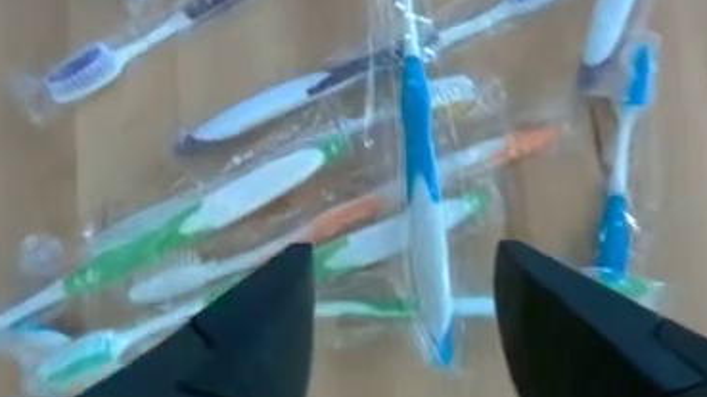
### sideways offset the thin toothbrush at [253, 190] vs gripper
Report lengths in mm. Digits only. Count left as positive.
51

### How far ahead of your fingertips is the thin toothbrush at [253, 190], counting only the way the gripper faces, in mm? Digits only.
129

